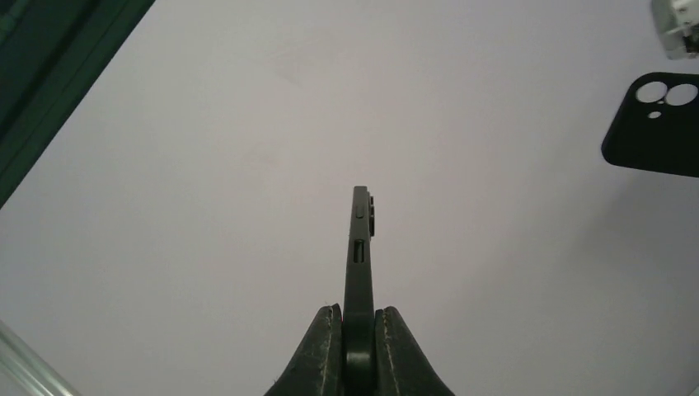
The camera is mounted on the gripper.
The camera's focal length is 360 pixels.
Tell me if pixel [98, 230] is beyond 90 centimetres from the camera. (yes/no)
no
How far does the camera sit from pixel [520, 114]? Reply in plain English.
The camera sees pixel [520, 114] at a depth of 49.6 centimetres.
Guess how far pixel [553, 292] is from the lens. Reply in plain English.
Looking through the camera, pixel [553, 292] is about 49.3 centimetres away.
Measure pixel [98, 230] to pixel [88, 252], straight line. Reply in plain English.
The estimated distance from pixel [88, 252] to pixel [98, 230] is 3.9 centimetres.
Tell me how far into the scene pixel [88, 252] sits, measured from the camera. Reply in plain English.
From the lens, pixel [88, 252] is about 55.1 centimetres away.
